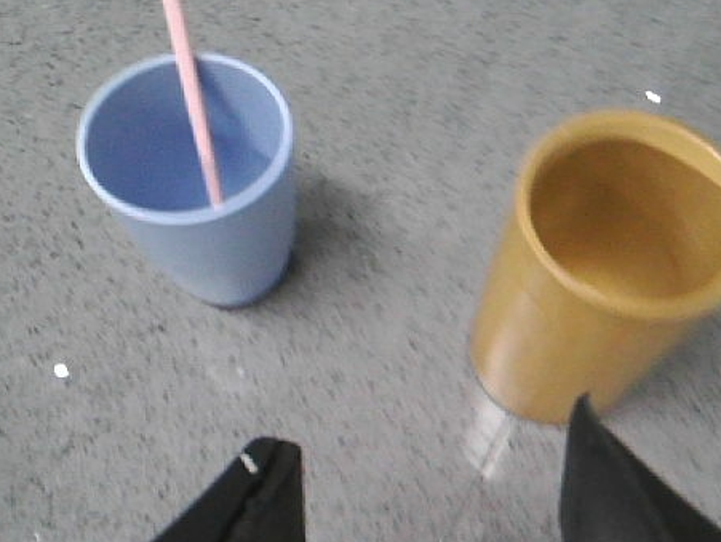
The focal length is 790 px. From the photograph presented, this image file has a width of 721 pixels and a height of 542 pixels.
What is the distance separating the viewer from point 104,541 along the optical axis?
13.35 inches

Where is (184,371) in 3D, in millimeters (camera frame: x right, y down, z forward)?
(-81, 47, 373)

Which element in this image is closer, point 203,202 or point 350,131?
point 203,202

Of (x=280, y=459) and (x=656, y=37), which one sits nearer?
(x=280, y=459)

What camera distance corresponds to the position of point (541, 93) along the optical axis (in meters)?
0.449

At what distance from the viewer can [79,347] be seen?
1.243 ft

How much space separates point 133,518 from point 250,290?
10.9cm

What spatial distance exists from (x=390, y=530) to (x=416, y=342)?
0.286ft

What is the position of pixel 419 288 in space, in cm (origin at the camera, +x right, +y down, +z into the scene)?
(3.0, 0.9, 39.2)

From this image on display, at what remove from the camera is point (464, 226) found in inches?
16.08

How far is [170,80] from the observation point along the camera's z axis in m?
0.325

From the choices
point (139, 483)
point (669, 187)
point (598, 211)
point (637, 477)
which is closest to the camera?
point (637, 477)

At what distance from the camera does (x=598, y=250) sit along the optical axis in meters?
0.331

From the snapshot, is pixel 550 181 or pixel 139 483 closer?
pixel 550 181

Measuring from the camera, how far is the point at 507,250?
0.278 metres

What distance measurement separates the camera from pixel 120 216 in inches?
11.56

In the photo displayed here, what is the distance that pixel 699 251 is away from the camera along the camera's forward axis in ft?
0.919

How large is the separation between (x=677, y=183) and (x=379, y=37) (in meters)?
0.238

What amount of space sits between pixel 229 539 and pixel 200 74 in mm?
268

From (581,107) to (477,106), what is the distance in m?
0.060

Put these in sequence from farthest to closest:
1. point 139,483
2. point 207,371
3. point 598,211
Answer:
point 207,371 > point 139,483 > point 598,211

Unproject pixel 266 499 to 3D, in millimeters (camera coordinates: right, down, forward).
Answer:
(-11, 27, 93)

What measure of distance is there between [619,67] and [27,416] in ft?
1.197
